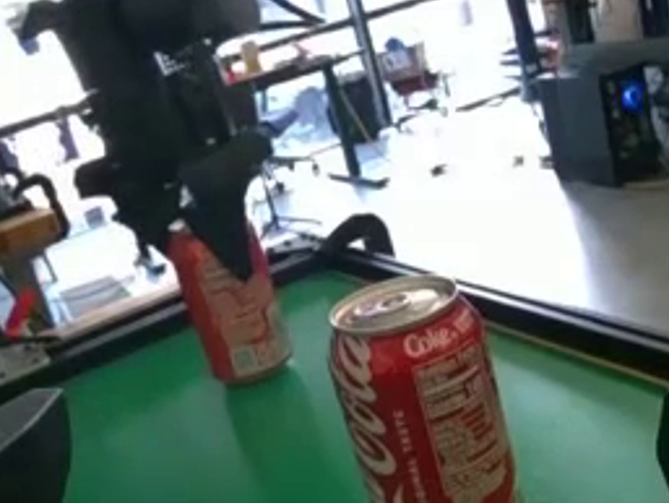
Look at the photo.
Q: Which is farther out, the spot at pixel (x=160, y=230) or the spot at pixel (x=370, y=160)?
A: The spot at pixel (x=370, y=160).
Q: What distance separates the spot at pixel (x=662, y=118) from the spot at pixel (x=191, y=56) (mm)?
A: Around 3560 millimeters.
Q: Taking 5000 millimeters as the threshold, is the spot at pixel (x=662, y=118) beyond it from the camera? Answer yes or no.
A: No.
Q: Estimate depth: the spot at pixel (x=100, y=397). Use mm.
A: Around 635 millimeters.
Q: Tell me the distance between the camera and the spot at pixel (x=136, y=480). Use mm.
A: Around 495 millimeters.
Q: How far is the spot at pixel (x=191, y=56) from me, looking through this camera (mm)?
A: Around 535 millimeters.
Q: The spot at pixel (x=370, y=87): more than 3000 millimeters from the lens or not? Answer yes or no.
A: Yes.
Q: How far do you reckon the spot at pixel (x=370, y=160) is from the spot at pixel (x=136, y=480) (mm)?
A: Around 4100 millimeters.
